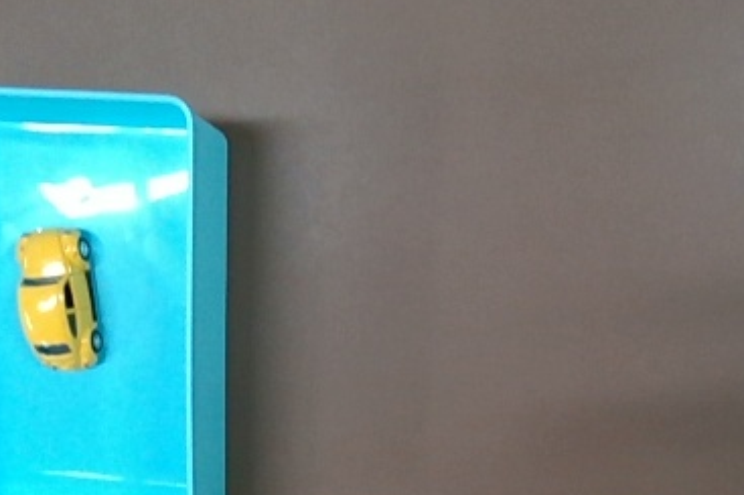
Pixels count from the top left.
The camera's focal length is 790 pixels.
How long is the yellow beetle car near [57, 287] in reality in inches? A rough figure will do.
4
